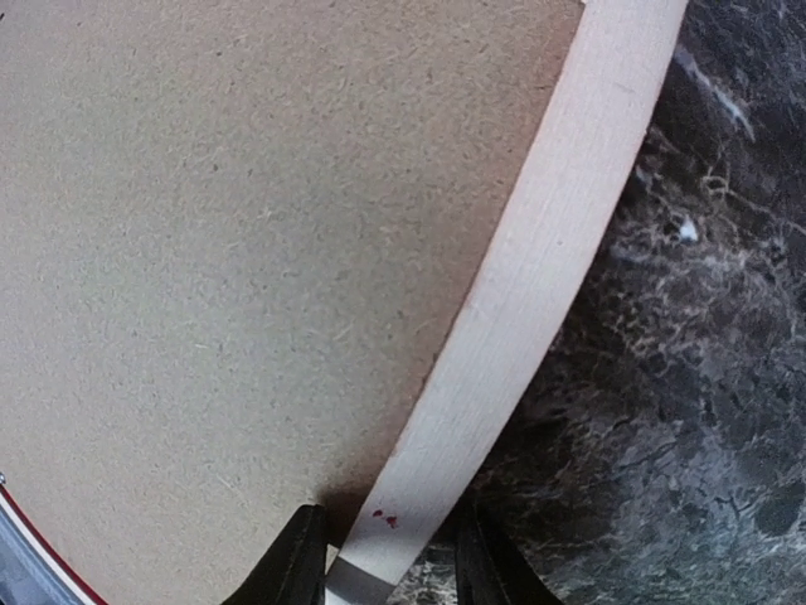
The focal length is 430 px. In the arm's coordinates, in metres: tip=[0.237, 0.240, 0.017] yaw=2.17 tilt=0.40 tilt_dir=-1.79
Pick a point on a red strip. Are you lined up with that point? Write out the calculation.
Red strip: pixel (82, 585)
Going straight down, the gripper lands at: (393, 522)
Gap right in the picture ≈ -0.172 m
Gap up in the picture ≈ -0.107 m
Picture right, in the arm's axes = (cos(yaw), sin(yaw)) = (cos(2.17), sin(2.17)) = (-0.564, 0.826)
Picture up, in the arm's axes = (-sin(yaw), cos(yaw)) = (-0.826, -0.564)
Move = gap right · picture right + gap up · picture up = -0.172 · (-0.564, 0.826) + (-0.107) · (-0.826, -0.564) = (0.185, -0.082) m
Target = tip + move = (0.237, 0.240) + (0.185, -0.082) = (0.422, 0.158) m
Length of the move = √(0.185² + (-0.082)²) = 0.202 m
Lined up (within 0.02 m)? 0.202 ≥ 0.02, so no
